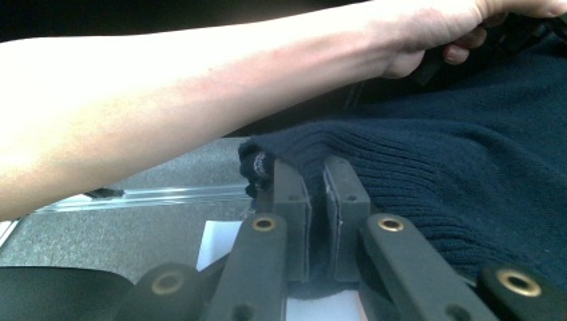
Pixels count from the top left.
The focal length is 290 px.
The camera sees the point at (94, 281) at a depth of 21 centimetres.
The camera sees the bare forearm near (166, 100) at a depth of 16 centimetres.
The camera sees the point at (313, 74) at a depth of 19 centimetres.
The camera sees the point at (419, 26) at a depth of 19 centimetres.
